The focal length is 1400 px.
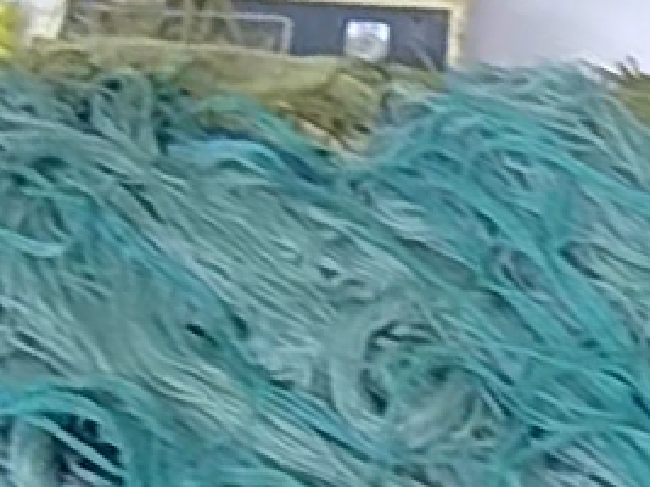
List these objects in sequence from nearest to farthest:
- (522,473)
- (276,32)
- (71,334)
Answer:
(522,473), (71,334), (276,32)

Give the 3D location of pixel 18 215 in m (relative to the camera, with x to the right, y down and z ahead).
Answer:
(-0.106, -0.010, 0.496)

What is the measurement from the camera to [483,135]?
491 millimetres

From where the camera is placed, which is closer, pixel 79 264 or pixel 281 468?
pixel 281 468

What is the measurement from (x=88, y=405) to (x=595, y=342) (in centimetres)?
16.3

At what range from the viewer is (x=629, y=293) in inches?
18.11

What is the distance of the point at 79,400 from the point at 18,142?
112mm

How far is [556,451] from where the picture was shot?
429mm

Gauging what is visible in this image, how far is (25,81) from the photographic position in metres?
0.564

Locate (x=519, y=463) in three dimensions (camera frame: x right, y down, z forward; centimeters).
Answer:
(5.9, 6.7, 43.0)

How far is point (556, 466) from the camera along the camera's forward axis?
1.412 ft

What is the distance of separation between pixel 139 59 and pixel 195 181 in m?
0.119

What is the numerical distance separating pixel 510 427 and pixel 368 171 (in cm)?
12.8

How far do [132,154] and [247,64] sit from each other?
0.109m

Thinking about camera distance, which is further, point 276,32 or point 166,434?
point 276,32

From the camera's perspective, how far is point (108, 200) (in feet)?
1.655

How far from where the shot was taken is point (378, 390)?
0.441 meters

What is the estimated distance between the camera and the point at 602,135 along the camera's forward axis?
490 mm

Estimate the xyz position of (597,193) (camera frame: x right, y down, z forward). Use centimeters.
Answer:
(9.4, -1.7, 47.7)

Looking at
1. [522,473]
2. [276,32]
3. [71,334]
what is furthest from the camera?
[276,32]

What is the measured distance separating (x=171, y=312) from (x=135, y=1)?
231 mm

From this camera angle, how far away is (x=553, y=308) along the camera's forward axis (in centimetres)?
45.4
